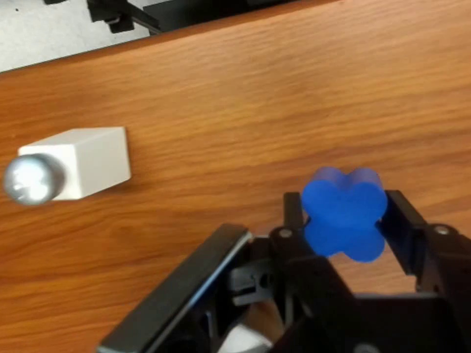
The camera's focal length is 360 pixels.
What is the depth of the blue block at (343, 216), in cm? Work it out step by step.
True size: about 4.0 cm
Edge pixels: (343, 252), (345, 173)
Apparent size = sqrt((345 - 343)^2 + (252 - 173)^2) = 79 px
Distance from the camera = focal length * true size / apparent size = 360 * 4.0 / 79 = 18.2 cm
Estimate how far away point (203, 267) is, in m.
0.10
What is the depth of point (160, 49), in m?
0.23
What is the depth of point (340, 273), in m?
0.27
